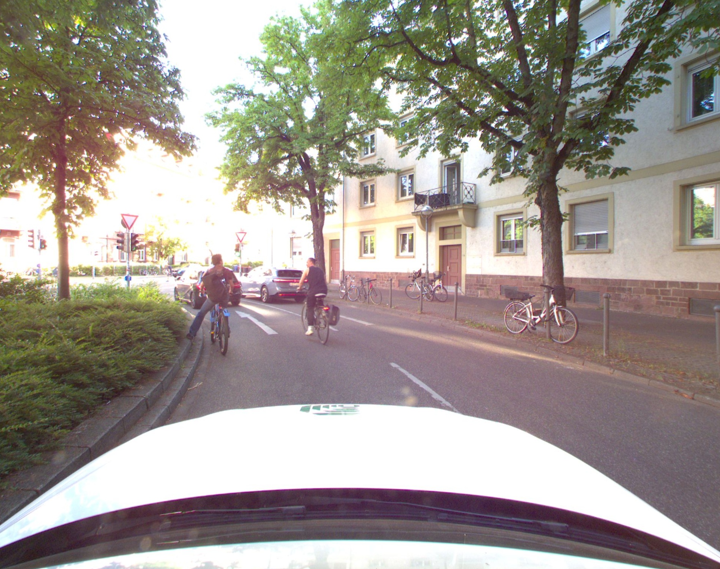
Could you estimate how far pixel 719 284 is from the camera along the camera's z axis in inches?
370

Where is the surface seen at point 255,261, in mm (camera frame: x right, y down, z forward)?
(-20000, -4370, 66995)

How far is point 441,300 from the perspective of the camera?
14586mm

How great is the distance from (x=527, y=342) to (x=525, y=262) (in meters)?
7.73

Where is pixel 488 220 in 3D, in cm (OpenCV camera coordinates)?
(528, -269, 1587)

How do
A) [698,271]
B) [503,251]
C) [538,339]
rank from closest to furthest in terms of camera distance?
1. [538,339]
2. [698,271]
3. [503,251]

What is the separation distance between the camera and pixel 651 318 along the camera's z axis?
10120mm

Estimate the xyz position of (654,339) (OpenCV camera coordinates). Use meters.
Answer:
(5.57, 1.01, 7.66)

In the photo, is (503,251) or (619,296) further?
(503,251)

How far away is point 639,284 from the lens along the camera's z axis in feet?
36.3

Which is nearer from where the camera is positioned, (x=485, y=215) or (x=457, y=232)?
(x=485, y=215)

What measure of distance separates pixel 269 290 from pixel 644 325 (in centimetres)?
1169

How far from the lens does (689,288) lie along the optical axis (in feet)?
32.7

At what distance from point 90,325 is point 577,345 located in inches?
316

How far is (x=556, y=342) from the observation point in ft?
24.5

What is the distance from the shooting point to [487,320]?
33.0ft

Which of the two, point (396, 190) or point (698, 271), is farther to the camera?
point (396, 190)

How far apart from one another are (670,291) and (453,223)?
28.0 ft

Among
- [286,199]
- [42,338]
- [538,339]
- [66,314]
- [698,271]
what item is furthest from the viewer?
[286,199]

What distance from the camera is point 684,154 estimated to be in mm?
9959

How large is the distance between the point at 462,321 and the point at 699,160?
270 inches

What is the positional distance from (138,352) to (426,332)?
626 centimetres

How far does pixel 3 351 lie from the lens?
313cm
